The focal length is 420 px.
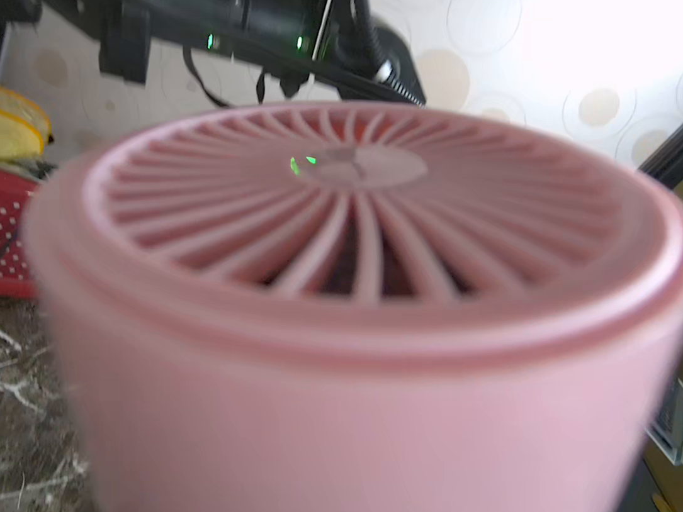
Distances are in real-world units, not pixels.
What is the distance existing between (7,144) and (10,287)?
19.6cm

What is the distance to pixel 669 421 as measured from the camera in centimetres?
67.7

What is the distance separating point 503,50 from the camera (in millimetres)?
617

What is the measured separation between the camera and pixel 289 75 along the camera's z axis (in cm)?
30.2

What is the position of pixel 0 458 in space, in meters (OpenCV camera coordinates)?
(-0.390, 0.215, 0.501)

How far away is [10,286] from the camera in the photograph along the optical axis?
601mm

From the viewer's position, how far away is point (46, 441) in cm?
53.6

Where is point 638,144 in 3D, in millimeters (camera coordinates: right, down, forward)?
(470, -168, 662)

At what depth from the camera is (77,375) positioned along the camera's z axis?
0.160ft

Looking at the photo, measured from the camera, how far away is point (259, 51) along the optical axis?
278mm

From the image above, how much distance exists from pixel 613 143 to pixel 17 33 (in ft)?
3.282

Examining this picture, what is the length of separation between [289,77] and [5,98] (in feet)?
1.561

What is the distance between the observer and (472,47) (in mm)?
619

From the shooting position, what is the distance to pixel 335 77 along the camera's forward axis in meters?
0.287

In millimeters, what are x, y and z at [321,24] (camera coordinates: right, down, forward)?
(-14, -153, 284)

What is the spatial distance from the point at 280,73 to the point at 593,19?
53.4 cm
